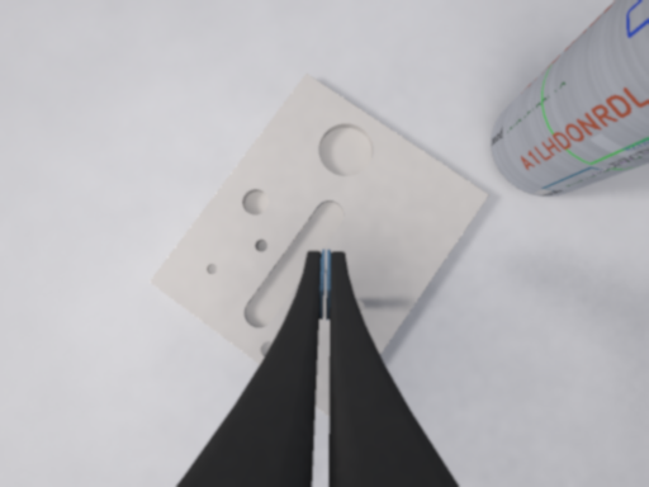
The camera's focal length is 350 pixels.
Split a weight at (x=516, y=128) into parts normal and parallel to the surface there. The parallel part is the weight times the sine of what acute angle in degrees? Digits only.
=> 90
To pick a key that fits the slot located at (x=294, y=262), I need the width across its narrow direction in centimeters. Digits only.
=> 2
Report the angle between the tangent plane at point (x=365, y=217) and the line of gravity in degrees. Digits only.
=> 90
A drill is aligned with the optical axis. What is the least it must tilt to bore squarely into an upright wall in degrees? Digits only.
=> 84
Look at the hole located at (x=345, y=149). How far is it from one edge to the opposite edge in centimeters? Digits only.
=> 3
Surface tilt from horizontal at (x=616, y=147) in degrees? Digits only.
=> 90
